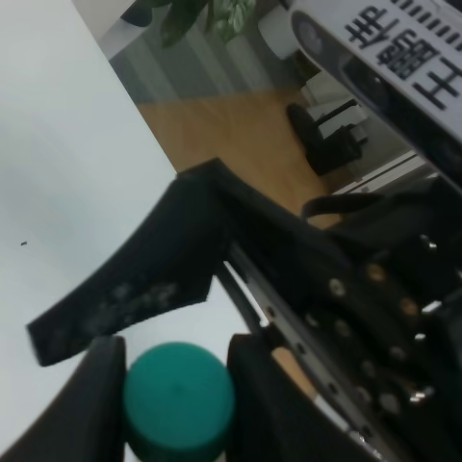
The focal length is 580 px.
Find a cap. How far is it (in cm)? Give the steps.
Pixel: (180, 398)
Opposite edges: (123, 401), (235, 401)
Span in pixels = 235 - 123 = 112 px
Physical span ≈ 2.0 cm
Depth = focal length × physical span / span in pixels = 580 × 2.0 / 112 = 10.4 cm
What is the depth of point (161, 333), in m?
0.572
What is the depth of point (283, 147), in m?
3.711
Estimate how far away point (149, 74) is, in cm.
264.6
